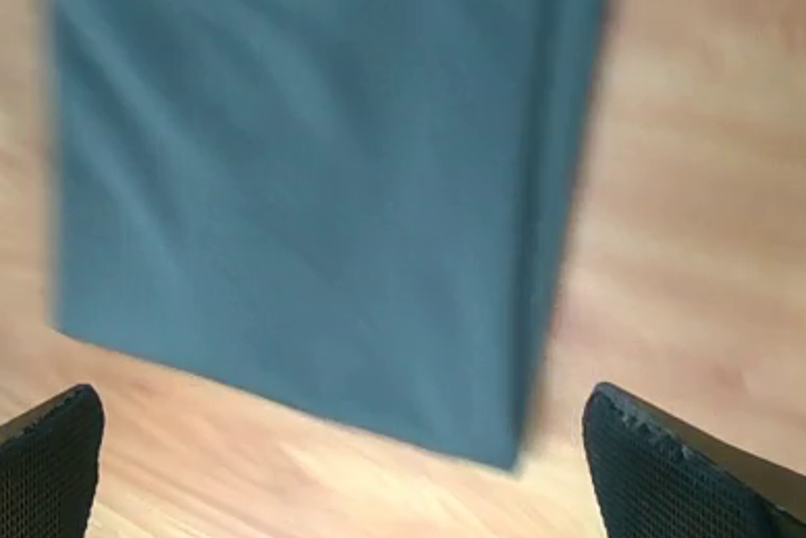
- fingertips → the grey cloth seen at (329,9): 15 centimeters.
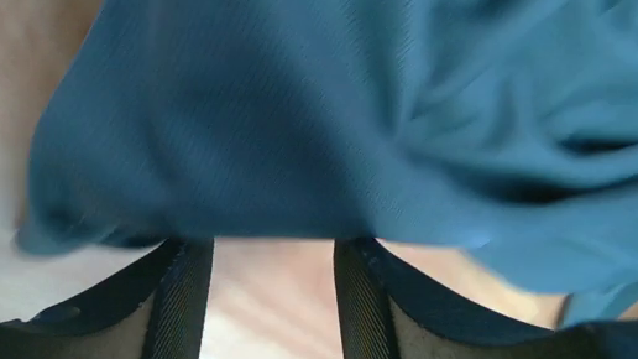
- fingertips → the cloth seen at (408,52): 7 centimeters.
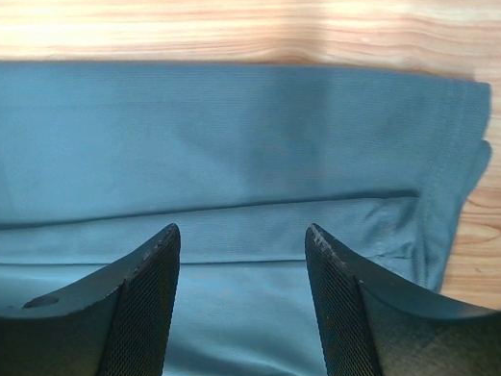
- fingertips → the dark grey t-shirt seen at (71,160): 13 centimeters.
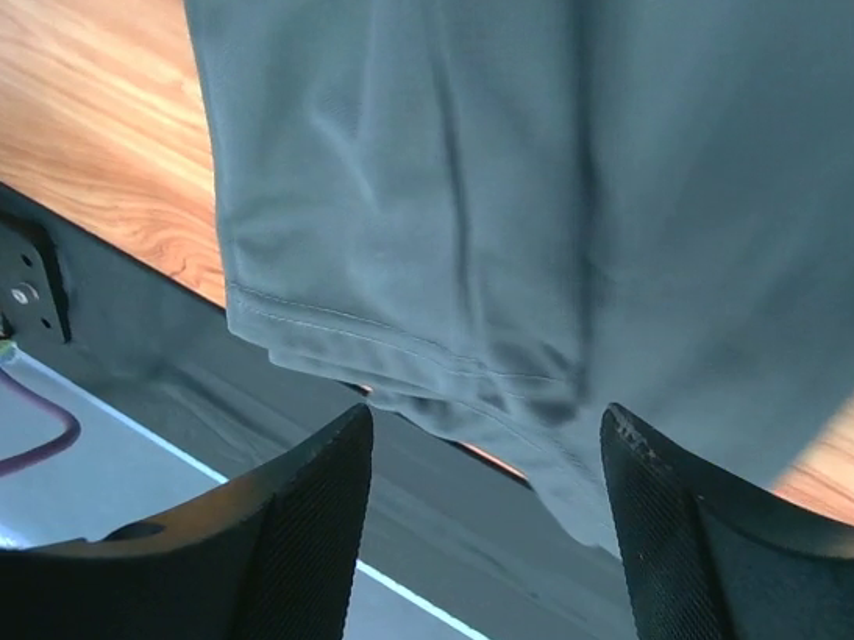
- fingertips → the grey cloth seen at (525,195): 6 centimeters.
